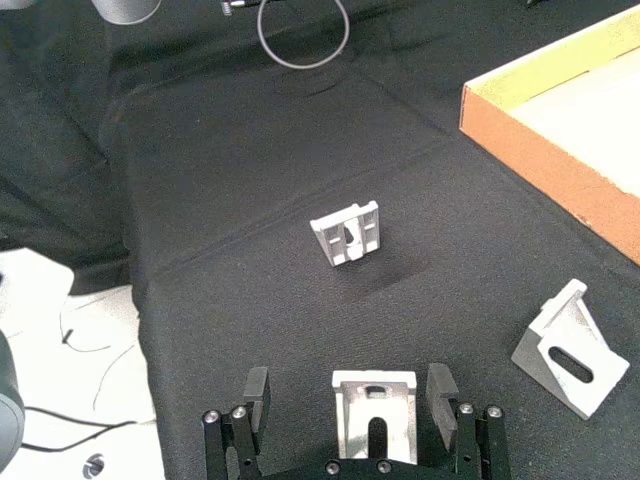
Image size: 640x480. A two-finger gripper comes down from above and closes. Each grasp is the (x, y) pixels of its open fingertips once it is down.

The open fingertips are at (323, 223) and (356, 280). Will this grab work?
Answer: Yes

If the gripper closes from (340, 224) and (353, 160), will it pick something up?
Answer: No

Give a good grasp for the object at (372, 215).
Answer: [[316, 279], [386, 215]]

